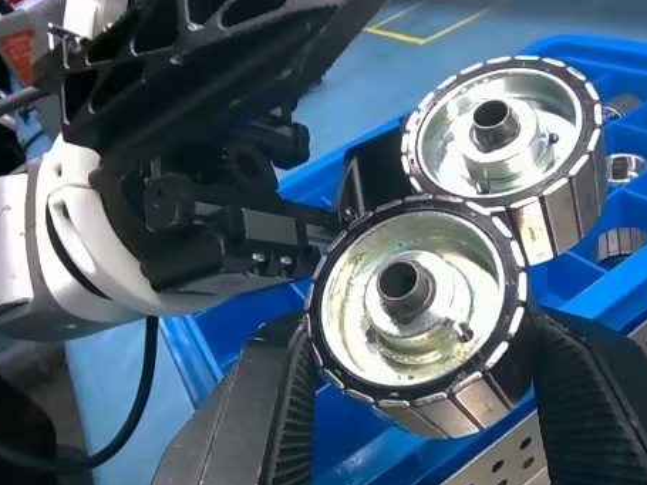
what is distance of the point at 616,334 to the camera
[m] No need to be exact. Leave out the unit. 0.08
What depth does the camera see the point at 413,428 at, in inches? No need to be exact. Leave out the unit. 4
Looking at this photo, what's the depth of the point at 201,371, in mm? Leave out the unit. 257
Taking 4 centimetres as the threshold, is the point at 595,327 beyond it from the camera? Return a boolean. True
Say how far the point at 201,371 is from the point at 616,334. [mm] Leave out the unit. 209
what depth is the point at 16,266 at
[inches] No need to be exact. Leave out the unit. 7
